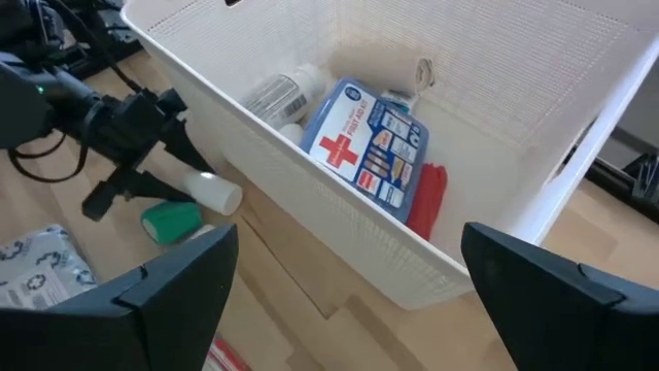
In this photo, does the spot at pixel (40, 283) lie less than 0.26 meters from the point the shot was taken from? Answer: nope
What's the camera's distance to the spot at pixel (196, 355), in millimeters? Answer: around 80 millimeters
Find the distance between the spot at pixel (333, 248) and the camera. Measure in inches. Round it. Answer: around 15 inches
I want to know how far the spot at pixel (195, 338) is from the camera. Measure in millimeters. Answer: around 79 millimeters
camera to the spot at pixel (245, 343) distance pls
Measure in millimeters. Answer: around 342 millimeters
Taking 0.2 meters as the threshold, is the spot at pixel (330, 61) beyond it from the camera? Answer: yep
